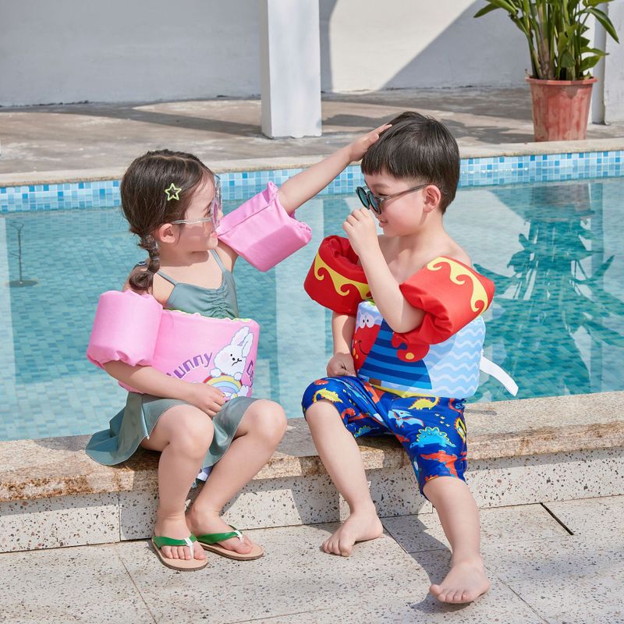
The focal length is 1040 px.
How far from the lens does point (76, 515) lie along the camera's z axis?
2.85 meters

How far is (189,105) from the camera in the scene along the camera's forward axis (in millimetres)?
12531

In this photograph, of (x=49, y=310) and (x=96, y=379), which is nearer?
(x=96, y=379)

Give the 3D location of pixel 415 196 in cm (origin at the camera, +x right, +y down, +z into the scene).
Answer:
(29, -32, 289)

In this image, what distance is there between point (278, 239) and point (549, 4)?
7134 mm

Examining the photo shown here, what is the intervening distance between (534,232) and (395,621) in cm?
517

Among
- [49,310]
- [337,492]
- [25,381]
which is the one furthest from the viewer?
[49,310]

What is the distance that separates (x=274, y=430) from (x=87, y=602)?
2.10 ft

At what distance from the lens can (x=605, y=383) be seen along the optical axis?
464 cm

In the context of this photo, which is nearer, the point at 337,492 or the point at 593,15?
the point at 337,492

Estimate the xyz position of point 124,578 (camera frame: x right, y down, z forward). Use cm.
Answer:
(-49, 69, 269)

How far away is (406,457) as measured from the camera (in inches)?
117

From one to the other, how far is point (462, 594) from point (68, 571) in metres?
1.04

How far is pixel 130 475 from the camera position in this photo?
283 centimetres

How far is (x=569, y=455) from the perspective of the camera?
307 cm

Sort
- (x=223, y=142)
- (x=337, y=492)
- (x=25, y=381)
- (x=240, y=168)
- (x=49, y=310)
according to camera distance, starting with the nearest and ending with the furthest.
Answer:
(x=337, y=492) < (x=25, y=381) < (x=49, y=310) < (x=240, y=168) < (x=223, y=142)

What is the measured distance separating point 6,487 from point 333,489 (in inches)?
35.9

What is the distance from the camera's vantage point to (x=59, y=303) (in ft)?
19.4

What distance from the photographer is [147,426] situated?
2.79 m

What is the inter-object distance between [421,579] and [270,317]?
3.12m

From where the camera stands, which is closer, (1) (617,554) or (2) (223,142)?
(1) (617,554)

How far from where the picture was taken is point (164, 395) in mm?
2770

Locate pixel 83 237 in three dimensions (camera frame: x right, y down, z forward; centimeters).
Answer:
(-162, -53, 731)
